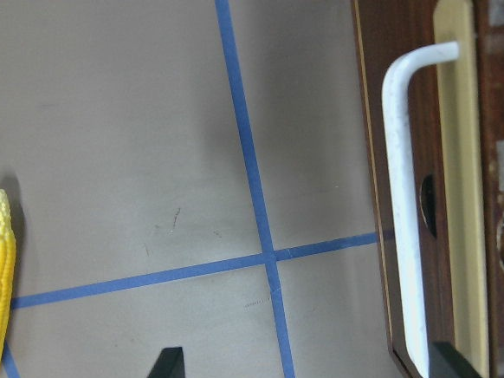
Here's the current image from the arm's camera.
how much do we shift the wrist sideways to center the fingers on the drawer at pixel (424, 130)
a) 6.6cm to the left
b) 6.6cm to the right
b) 6.6cm to the right
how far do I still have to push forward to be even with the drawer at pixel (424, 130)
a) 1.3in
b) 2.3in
b) 2.3in
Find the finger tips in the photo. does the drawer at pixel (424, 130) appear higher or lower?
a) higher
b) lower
a) higher
